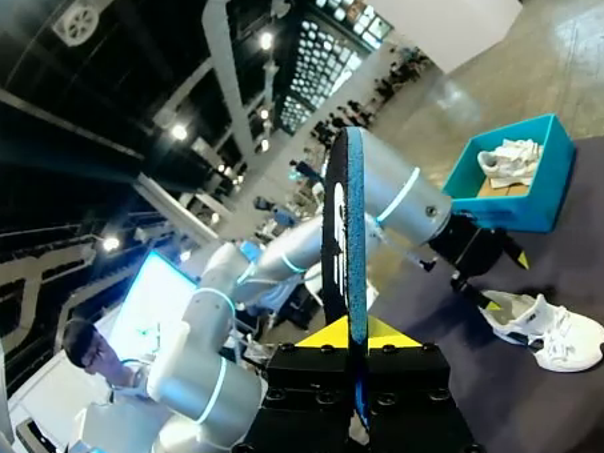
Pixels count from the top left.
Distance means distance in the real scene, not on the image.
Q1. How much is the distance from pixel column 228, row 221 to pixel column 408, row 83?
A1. approx. 6.04 m

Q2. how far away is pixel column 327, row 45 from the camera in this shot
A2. approx. 6.66 m

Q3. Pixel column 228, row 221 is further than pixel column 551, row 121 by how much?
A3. approx. 6.93 m

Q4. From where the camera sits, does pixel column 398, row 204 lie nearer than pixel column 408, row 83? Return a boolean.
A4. true

